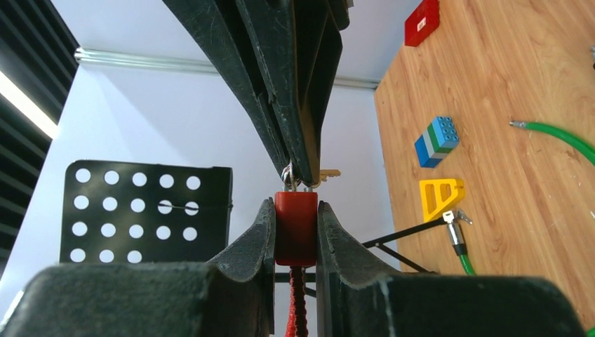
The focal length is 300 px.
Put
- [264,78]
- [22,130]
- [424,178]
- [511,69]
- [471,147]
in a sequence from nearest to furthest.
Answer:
1. [264,78]
2. [511,69]
3. [471,147]
4. [424,178]
5. [22,130]

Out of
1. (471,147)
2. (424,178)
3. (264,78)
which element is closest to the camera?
(264,78)

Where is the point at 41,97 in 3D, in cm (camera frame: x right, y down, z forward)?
(-205.0, -58.1, 234.5)

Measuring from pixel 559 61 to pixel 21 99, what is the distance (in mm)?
2968

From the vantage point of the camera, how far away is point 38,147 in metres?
2.353

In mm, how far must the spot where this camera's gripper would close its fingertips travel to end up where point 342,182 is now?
754

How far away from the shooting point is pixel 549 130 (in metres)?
0.395

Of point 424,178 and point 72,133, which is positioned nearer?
point 424,178

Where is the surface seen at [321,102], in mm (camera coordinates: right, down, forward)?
(9, -35, 153)

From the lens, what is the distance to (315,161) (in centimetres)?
14.1

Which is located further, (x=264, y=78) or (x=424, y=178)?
(x=424, y=178)

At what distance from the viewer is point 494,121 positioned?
49.7 centimetres

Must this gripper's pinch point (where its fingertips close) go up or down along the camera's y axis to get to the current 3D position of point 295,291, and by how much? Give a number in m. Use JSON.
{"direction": "down", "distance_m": 0.031}

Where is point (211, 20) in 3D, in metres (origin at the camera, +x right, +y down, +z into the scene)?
(-0.033, -0.054, 0.107)

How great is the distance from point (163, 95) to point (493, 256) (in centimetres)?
92.9

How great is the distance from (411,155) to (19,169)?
2732 mm

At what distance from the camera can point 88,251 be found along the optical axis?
48.2cm

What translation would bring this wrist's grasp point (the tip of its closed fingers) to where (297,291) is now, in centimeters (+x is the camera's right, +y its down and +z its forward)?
(-0.1, 3.1, -2.6)

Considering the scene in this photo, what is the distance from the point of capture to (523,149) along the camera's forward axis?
1.445 ft

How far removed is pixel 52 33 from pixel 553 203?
10.945ft

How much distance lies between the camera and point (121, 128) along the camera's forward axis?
85.4cm

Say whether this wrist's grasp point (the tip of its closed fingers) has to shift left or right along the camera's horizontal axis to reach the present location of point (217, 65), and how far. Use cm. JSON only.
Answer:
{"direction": "left", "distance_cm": 3.2}

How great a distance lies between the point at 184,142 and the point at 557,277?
0.851 metres

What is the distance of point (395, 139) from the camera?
0.852m

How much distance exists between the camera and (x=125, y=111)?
0.878 metres

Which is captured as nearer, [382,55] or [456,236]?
[456,236]

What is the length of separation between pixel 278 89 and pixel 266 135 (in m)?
0.023
